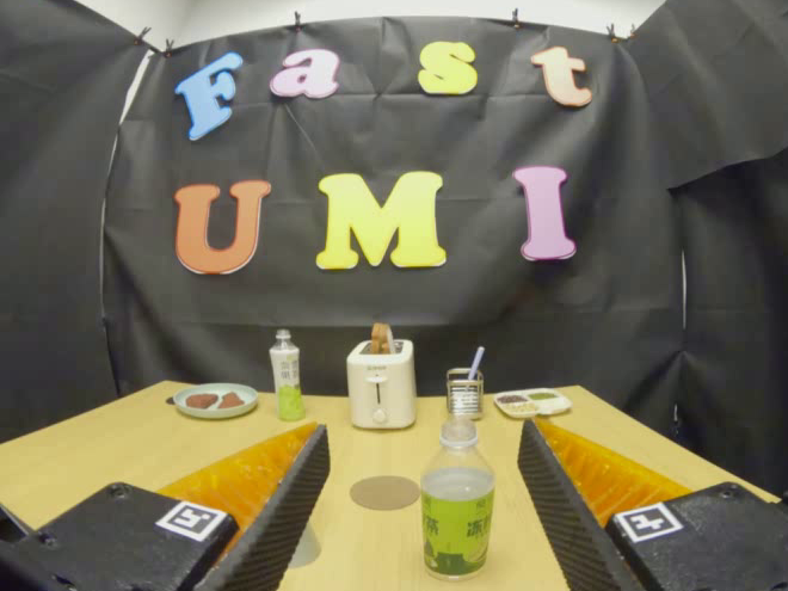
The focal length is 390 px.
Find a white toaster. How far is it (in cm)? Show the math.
Pixel: (380, 374)
Edges: (347, 385), (414, 383)
Span in the image = √((414 - 347)² + (385 - 383)²) = 67 px
Physical span ≈ 12.8 cm
Depth = focal length · physical span / span in the image = 390 · 12.8 / 67 = 74.5 cm
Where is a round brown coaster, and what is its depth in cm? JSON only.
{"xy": [386, 493], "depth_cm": 44.8}
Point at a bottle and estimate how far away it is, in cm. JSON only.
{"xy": [460, 478], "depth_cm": 24.7}
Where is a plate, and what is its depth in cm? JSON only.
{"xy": [210, 412], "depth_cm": 65.6}
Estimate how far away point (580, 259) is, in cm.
102.2
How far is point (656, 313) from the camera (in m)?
0.978
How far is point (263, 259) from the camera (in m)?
0.995
